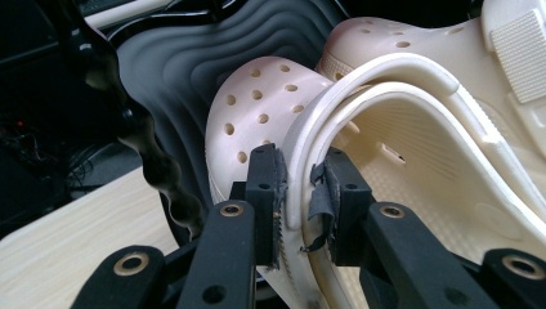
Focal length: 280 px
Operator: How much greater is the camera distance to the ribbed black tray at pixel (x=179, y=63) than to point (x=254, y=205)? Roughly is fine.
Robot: The gap is 208 mm.
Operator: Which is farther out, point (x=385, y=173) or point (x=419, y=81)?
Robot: Point (x=385, y=173) lies farther out.
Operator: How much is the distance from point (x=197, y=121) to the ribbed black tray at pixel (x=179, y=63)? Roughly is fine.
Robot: About 71 mm apart.
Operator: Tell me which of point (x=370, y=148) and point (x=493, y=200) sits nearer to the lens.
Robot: Going with point (x=493, y=200).
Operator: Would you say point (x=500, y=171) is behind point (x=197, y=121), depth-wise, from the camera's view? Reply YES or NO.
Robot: NO
